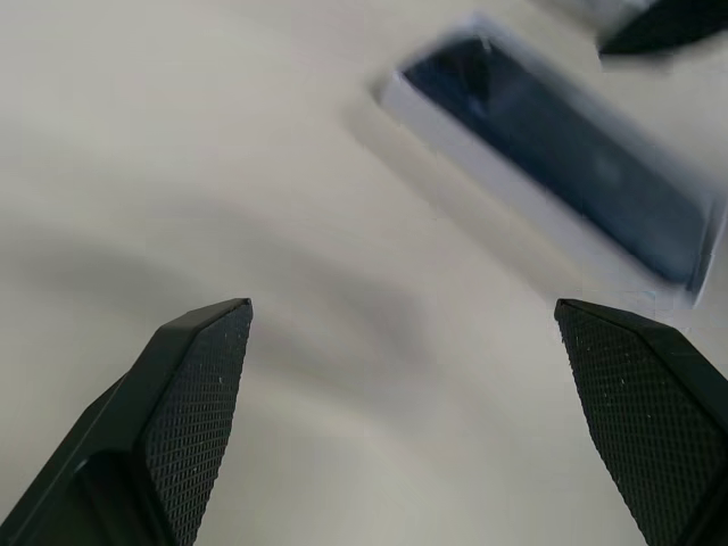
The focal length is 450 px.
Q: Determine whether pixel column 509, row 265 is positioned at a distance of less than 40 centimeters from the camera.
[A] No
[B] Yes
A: B
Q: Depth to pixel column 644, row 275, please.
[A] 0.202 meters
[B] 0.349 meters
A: A
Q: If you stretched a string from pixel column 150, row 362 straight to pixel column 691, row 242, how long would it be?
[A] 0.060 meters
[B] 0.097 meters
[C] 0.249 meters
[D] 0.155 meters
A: C
